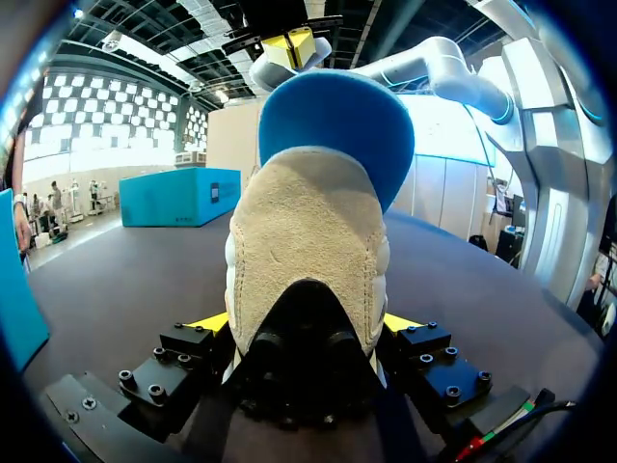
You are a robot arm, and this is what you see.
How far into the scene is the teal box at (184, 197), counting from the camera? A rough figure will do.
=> 41 centimeters.
